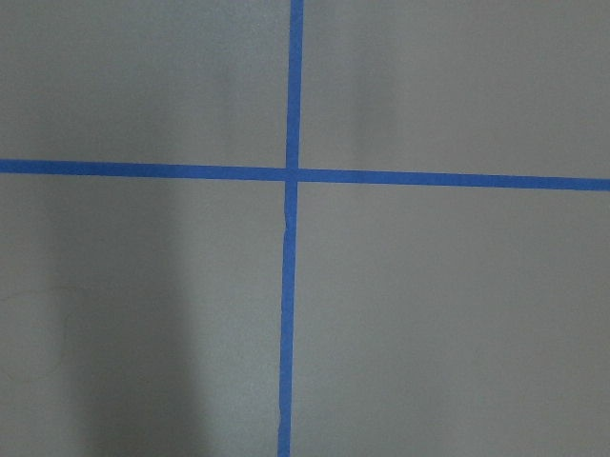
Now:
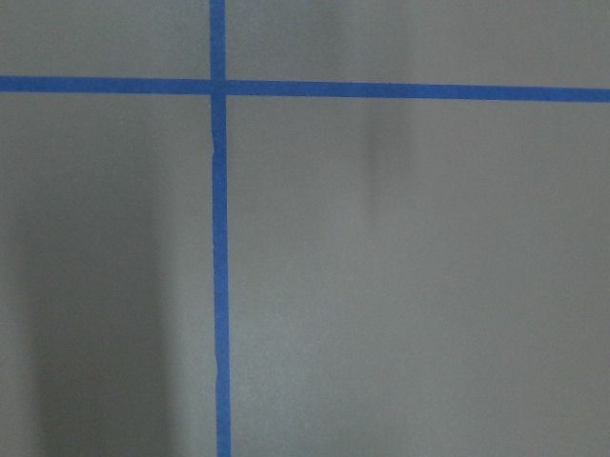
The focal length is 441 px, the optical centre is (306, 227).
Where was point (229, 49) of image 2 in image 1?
[302, 142]
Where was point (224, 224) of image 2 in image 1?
[291, 290]
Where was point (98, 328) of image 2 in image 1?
[180, 378]
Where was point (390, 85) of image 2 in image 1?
[437, 174]
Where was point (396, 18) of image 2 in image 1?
[445, 118]
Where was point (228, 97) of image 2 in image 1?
[299, 183]
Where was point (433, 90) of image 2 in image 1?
[473, 180]
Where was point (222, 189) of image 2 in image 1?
[291, 261]
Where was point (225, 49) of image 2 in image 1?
[299, 143]
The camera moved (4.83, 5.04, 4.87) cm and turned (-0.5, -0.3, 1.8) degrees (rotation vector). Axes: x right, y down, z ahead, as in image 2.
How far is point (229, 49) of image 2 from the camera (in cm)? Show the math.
In image 1: (302, 142)
Lens distortion: small
With the camera's turn undone = (302, 142) rotated by (0.5, 0.3, -1.8) degrees = (302, 138)
Parallax in y = 138 - 49 = 89 px
Pixels from centre = 138 - 227 = -89 px
Depth = (focal length * move down - pixels from centre * move ahead) / parallax = (441 * 5.04 - (-89) * 4.87) / 89 = (2222.64 - (-433.43)) / 89 = 2656.07 / 89 = 29.8 cm
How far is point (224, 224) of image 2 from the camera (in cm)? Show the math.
In image 1: (291, 290)
Lens distortion: small
With the camera's turn undone = (291, 290) rotated by (0.5, 0.3, -1.8) degrees = (295, 286)
Parallax in x = 295 - 224 = 71 px
Pixels from centre = 295 - 306 = -11 px
Depth = (focal length * move right - pixels from centre * move ahead) / parallax = (441 * 4.83 - (-11) * 4.87) / 71 = (2130.03 - (-53.57)) / 71 = 2183.6 / 71 = 30.8 cm
